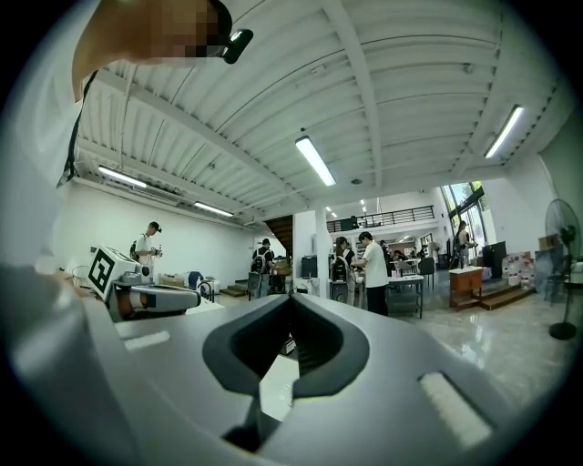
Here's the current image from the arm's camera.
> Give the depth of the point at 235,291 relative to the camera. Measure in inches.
Close to 178.1 in.
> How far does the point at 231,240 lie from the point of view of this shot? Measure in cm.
I'd estimate 541.2 cm.
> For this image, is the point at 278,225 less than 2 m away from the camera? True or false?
false
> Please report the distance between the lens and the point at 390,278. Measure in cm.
Around 233.5 cm.
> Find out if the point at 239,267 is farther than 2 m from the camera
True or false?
true
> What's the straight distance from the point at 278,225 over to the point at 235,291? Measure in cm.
They're about 291.0 cm apart.
